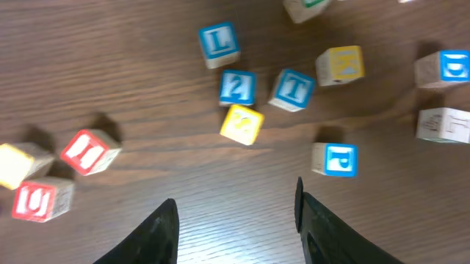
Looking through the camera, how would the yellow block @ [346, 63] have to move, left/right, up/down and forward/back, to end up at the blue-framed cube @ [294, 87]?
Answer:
2.0 in left, 0.9 in down, 0.1 in back.
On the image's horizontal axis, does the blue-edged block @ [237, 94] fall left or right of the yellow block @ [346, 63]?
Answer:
Left.
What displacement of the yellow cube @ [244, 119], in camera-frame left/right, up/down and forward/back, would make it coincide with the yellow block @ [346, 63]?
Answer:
3.8 in right, 2.1 in up, 0.2 in forward.
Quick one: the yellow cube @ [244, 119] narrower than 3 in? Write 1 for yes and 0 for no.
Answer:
1
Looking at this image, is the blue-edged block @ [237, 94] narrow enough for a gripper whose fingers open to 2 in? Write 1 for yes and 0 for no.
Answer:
1
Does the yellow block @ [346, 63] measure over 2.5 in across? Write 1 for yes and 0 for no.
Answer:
0
